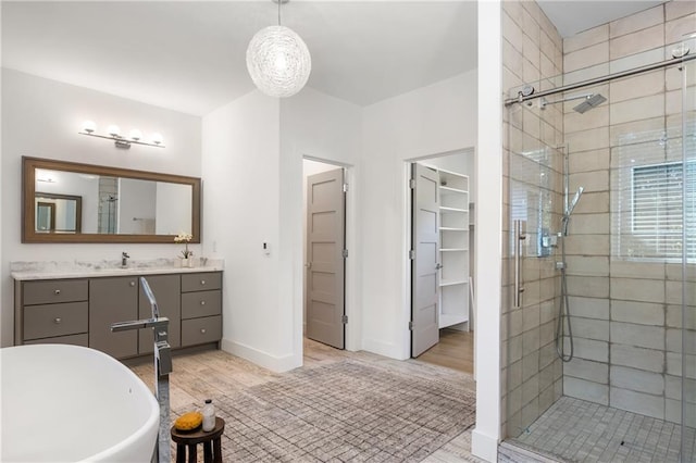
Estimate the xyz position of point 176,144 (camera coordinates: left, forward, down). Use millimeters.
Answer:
(2003, 4402, -1024)

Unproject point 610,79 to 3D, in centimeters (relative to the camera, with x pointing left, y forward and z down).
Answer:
(-143, 205, -82)

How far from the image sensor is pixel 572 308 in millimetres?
2717

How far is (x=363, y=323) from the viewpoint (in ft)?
13.8

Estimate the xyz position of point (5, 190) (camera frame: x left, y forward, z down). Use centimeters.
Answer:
(303, 333, -36)

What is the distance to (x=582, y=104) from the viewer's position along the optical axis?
246cm

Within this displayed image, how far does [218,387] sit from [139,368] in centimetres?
104

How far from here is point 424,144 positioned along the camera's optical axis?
3719 mm

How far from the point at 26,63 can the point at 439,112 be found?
3.69m

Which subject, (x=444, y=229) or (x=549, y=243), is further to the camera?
(x=444, y=229)

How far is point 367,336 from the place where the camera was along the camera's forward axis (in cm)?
417

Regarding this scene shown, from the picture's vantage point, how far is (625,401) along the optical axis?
253cm

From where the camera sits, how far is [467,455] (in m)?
2.08

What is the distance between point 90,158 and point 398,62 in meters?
3.17

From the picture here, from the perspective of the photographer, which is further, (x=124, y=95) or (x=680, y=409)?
(x=124, y=95)

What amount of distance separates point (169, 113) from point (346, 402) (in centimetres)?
369

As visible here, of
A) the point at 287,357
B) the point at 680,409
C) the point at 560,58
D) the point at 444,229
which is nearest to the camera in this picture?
the point at 680,409

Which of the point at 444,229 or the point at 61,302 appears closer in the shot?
the point at 61,302

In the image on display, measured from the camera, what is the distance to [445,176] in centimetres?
509

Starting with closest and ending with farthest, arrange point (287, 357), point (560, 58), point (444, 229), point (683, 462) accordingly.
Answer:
1. point (683, 462)
2. point (560, 58)
3. point (287, 357)
4. point (444, 229)

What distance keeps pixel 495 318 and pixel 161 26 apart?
2.97 m

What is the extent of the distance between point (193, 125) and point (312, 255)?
2136mm

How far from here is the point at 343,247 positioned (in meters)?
4.20
